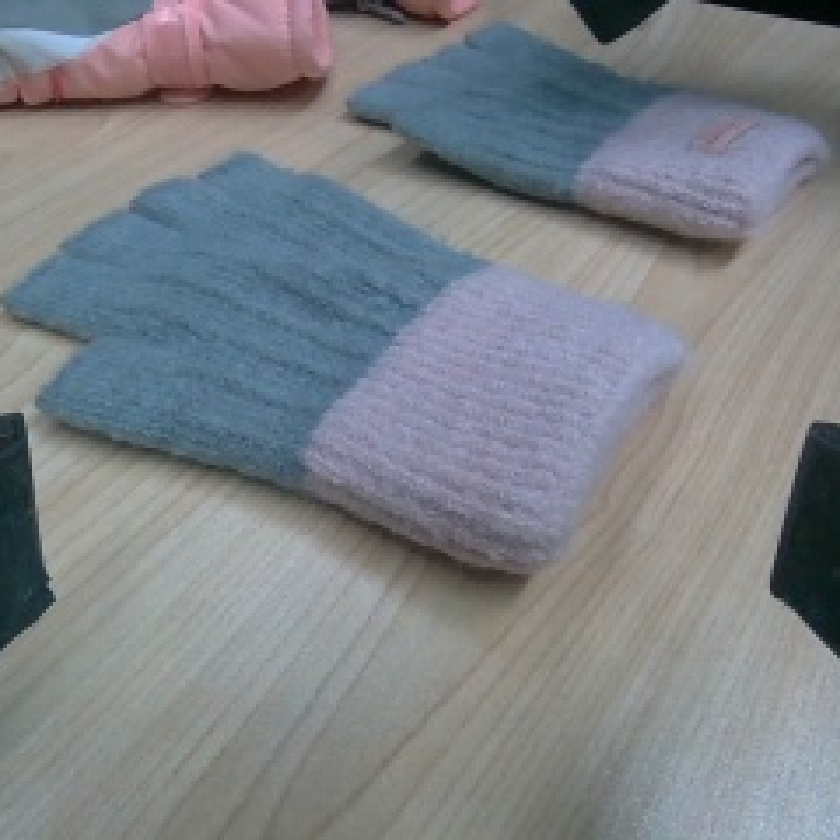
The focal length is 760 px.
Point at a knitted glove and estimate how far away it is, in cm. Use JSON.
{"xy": [677, 162], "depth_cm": 22.8}
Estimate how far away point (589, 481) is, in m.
0.138
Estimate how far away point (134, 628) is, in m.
0.135
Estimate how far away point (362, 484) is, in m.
0.145
